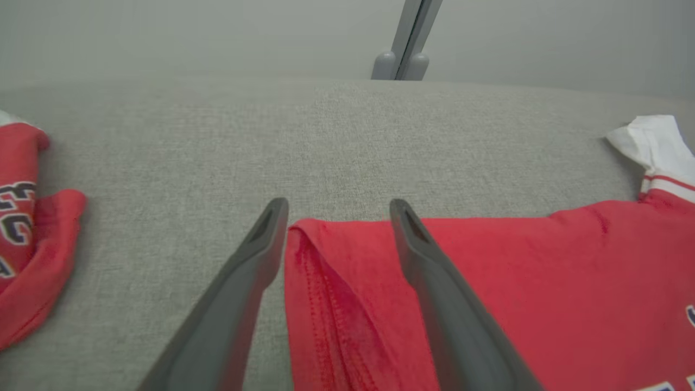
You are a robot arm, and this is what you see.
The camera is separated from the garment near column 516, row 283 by 14.1 cm.
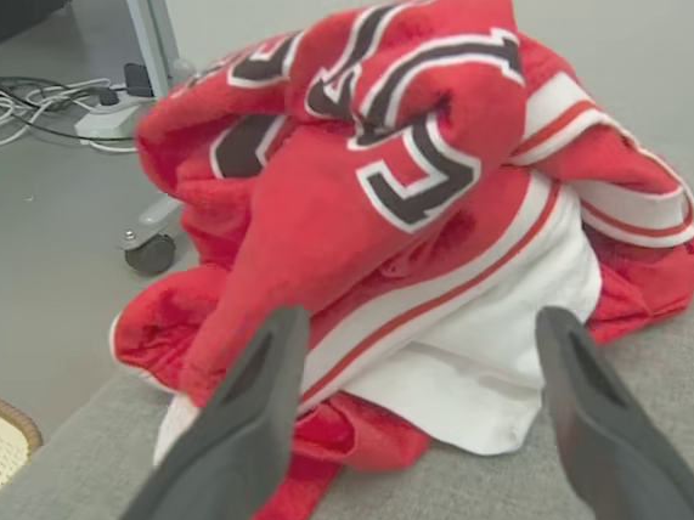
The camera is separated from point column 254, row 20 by 79.9 cm.
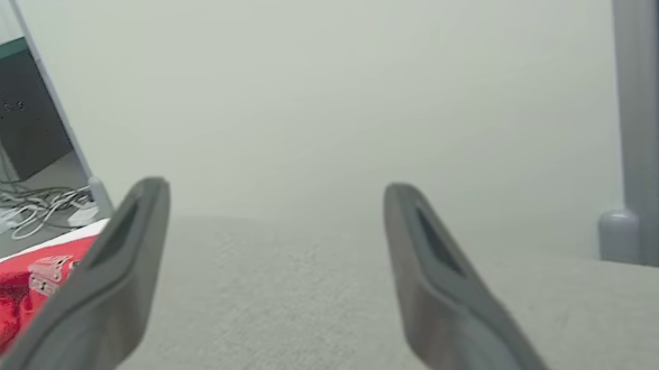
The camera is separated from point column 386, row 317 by 33.4 cm.
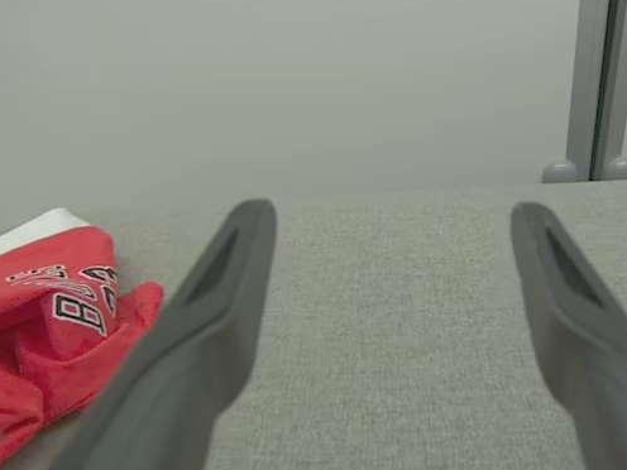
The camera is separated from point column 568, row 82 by 61.0 cm.
